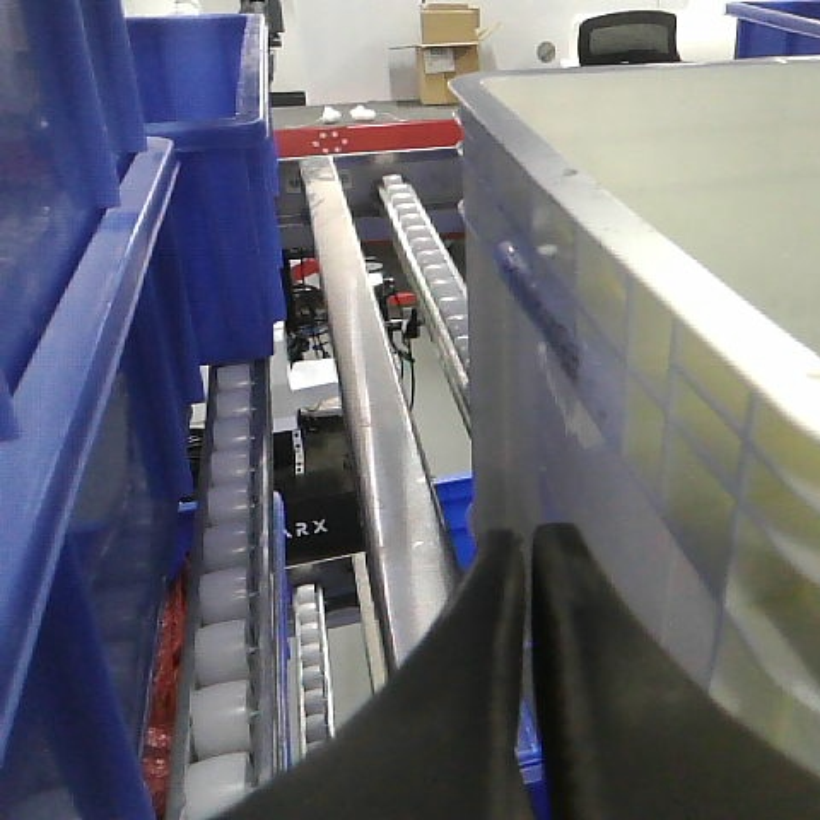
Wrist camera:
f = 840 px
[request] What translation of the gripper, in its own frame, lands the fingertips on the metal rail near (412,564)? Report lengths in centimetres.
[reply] 4.7 left / 14.1 down / 21.1 forward
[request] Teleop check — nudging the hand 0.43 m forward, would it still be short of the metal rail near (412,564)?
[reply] no
